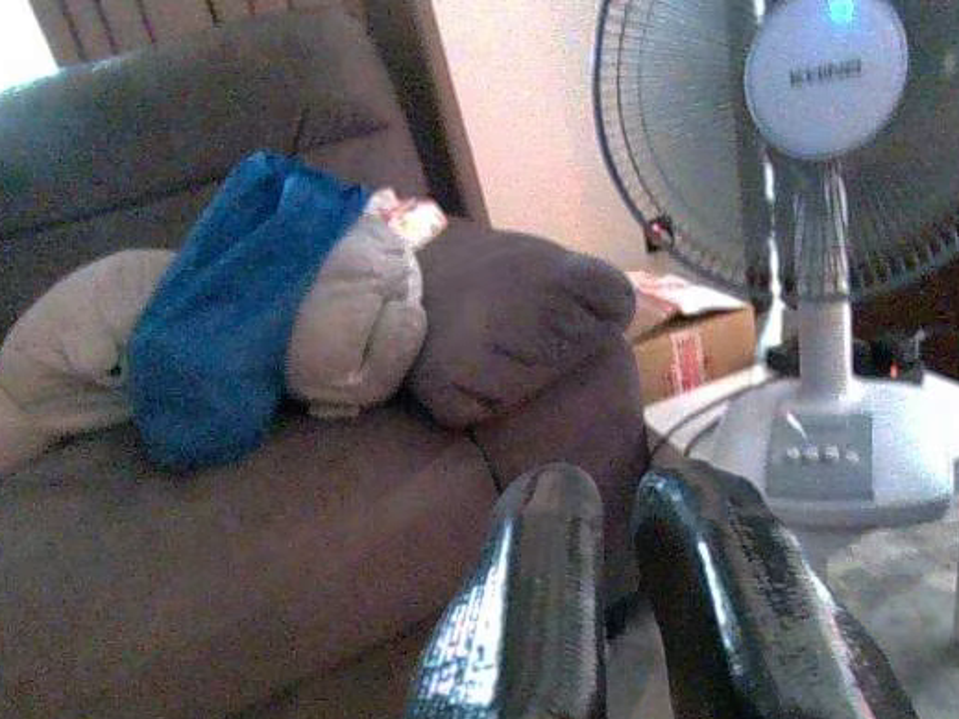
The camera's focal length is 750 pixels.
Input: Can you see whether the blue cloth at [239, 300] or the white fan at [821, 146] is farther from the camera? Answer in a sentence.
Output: Ranking the blue cloth at [239, 300] and the white fan at [821, 146] by depth, the farther comes out as the blue cloth.
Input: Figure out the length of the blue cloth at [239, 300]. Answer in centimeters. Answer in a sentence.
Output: Judging from the image, the blue cloth at [239, 300] is about 38.6 cm long.
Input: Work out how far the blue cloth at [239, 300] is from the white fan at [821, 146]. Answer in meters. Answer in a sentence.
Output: The white fan at [821, 146] lies at a distance from the blue cloth at [239, 300] of about 0.613 m.
